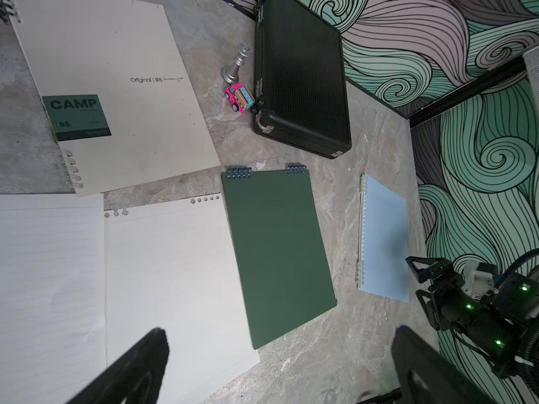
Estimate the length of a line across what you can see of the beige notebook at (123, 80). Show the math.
Physical size ≈ 19.5 cm
Opposite edges: (45, 109), (181, 59)
Apparent size = √((181 − 45)² + (109 − 59)²) = 145 px
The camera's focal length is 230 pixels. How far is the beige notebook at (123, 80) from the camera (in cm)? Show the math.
Depth = focal length × physical size ÷ apparent size = 230 × 19.5 ÷ 145 = 30.9 cm
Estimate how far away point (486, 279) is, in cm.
43.6
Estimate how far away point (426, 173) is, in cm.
77.3
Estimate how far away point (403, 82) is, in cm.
69.1
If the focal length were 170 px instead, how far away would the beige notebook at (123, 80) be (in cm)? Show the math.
Depth = focal length × physical size ÷ apparent size = 170 × 19.5 ÷ 145 = 22.9 cm
